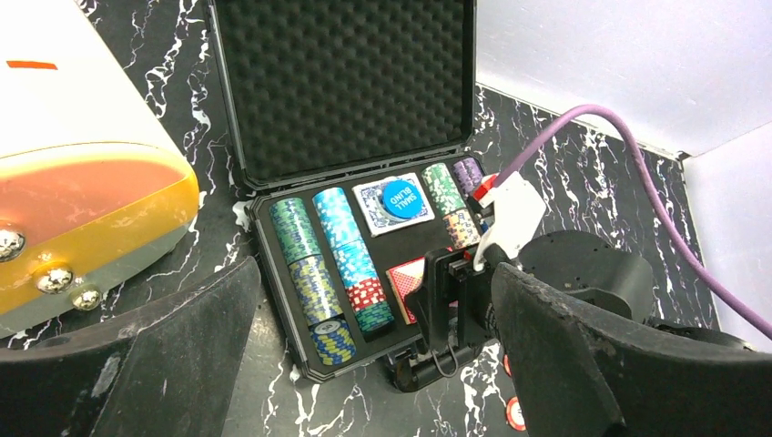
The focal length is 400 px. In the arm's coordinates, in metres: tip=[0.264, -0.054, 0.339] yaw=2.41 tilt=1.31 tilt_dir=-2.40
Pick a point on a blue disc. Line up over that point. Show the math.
Blue disc: pixel (403, 202)
Spot straight below the gripper: (267, 350)
Error right in the picture ≈ 0.131 m
Error up in the picture ≈ 0.167 m
Picture right, in the arm's axes = (cos(yaw), sin(yaw)) = (cos(2.41), sin(2.41)) = (-0.744, 0.668)
Picture up, in the arm's axes = (-sin(yaw), cos(yaw)) = (-0.668, -0.744)
Move = error right * picture right + error up * picture up = 0.131 * (-0.744, 0.668) + 0.167 * (-0.668, -0.744) = (-0.209, -0.037) m
New position = tip + move = (0.264, -0.054) + (-0.209, -0.037) = (0.055, -0.091) m
Length of the move = sqrt((-0.209)^2 + (-0.037)^2) = 0.212 m
Lined up before the move (within 0.02 m)? 0.212 >= 0.02, so no
